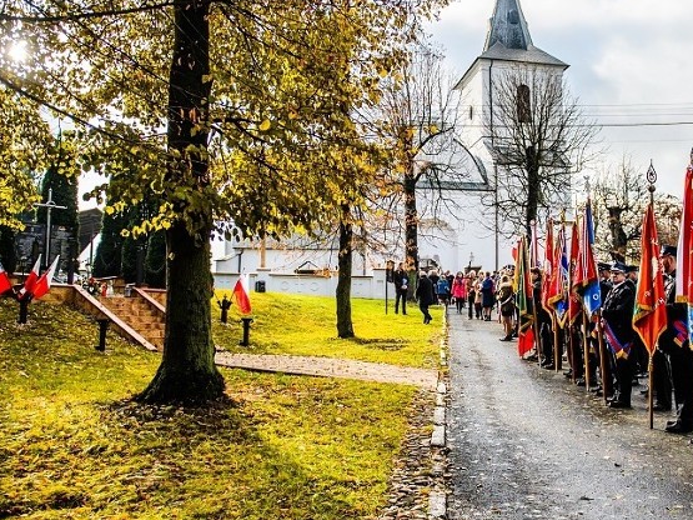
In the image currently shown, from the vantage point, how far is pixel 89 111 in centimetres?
713

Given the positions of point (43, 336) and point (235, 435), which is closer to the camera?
point (235, 435)

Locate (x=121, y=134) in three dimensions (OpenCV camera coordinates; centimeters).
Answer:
(-190, -107, 601)

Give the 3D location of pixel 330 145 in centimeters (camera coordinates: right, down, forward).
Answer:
(-16, -120, 722)

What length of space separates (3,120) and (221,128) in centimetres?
347

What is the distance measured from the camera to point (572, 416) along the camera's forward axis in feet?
31.6

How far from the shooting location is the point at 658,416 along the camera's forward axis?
31.9 ft

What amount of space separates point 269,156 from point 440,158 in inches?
2018

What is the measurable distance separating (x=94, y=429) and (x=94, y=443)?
1.77 feet

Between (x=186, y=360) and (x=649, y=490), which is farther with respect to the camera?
(x=186, y=360)

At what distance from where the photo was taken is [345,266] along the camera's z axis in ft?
67.3

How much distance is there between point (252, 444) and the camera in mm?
7528

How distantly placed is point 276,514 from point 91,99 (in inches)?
201

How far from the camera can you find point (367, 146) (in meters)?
7.05

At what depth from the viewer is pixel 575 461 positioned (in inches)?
279

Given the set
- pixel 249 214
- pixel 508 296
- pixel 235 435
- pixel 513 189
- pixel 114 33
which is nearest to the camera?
pixel 249 214

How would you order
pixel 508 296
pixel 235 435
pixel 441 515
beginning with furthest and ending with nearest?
pixel 508 296 > pixel 235 435 > pixel 441 515

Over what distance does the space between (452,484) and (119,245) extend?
1193 inches

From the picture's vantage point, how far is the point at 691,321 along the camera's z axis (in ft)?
26.0

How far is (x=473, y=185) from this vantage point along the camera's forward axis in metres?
57.2

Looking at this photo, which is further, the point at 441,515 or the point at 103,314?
the point at 103,314

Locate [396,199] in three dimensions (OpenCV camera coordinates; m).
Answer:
(1.62, -1.95, 21.91)

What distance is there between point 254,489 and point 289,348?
38.6 feet
